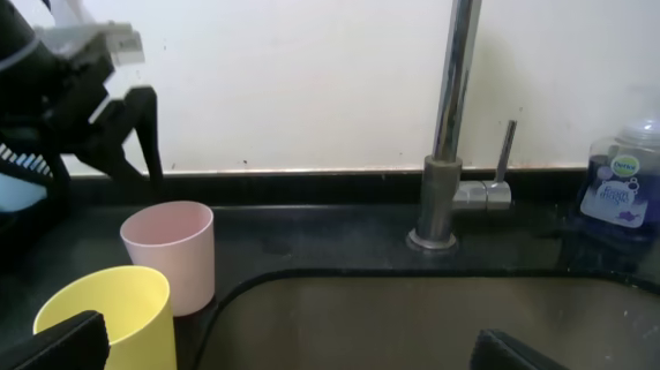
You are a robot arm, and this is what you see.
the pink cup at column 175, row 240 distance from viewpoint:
36.2 centimetres
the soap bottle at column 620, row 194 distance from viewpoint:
42.5 centimetres
